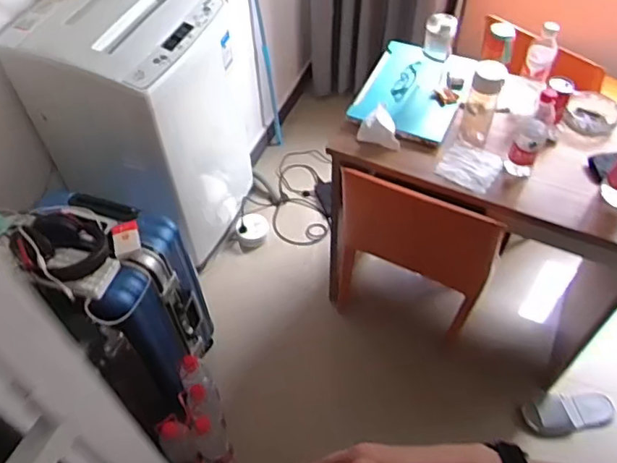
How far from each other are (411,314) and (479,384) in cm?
31.0

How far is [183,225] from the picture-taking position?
183.8 cm

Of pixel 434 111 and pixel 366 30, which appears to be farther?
pixel 366 30

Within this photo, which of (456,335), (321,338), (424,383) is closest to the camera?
(456,335)

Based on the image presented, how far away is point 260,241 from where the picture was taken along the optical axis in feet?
7.360

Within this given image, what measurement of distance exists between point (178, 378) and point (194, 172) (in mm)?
925

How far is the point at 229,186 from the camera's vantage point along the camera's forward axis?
2.316 metres

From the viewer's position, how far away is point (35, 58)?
1468 millimetres

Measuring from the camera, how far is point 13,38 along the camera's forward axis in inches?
60.15

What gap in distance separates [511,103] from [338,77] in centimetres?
129.5

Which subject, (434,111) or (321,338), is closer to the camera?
(434,111)

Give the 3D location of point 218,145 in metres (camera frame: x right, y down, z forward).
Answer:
(-0.365, -0.348, 2.219)

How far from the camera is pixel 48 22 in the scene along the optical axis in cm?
155.3

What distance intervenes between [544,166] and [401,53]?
0.519m

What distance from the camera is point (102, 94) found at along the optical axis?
149.1cm

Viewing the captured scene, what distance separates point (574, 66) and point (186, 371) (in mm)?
1387

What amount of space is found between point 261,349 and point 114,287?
117.3 cm

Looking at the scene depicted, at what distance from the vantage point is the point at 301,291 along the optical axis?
229.3 centimetres

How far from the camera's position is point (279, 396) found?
2.354 m

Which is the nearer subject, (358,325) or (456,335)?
(456,335)

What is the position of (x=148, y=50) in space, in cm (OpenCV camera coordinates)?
(-44.2, -50.1, 150.4)

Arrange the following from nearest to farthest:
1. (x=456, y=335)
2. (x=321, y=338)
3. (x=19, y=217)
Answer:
(x=19, y=217)
(x=456, y=335)
(x=321, y=338)

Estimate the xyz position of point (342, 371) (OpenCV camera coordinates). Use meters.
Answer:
(0.141, 0.584, 2.284)
